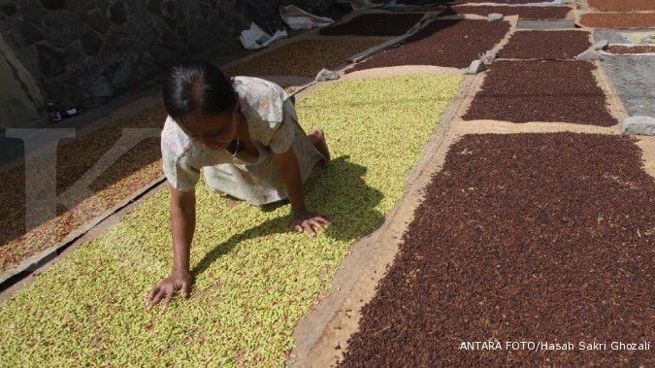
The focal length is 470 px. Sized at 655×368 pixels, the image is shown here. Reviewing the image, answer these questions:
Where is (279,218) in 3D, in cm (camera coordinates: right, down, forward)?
(-38, 28, 370)

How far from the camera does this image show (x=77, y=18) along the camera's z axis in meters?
7.22

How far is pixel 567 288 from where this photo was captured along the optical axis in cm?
269

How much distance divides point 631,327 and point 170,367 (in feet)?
7.96

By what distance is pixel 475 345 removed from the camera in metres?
2.41

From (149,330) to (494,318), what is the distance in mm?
1988

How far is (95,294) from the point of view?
314 centimetres

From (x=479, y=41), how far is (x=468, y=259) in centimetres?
740

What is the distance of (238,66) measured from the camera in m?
9.15

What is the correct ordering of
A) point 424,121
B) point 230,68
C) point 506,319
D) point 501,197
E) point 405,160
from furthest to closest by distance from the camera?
point 230,68 > point 424,121 > point 405,160 > point 501,197 > point 506,319

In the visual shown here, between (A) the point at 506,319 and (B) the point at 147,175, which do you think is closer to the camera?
(A) the point at 506,319

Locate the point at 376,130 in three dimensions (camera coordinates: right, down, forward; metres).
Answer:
(0.54, -0.59, 5.20)

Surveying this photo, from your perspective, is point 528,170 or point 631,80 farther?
point 631,80

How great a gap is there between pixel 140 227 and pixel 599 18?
36.3 feet

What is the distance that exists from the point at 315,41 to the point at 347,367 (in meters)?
9.35

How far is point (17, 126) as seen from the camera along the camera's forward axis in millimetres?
6871

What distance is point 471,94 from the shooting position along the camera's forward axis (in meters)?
6.13

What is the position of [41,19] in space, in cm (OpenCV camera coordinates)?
(-414, -237, 675)

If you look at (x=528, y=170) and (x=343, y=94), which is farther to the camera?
(x=343, y=94)

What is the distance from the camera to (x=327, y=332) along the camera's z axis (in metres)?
2.60

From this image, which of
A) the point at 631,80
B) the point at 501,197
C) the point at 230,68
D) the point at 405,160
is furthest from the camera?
the point at 230,68

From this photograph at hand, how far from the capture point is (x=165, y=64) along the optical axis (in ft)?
29.1

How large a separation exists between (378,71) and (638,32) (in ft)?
19.0
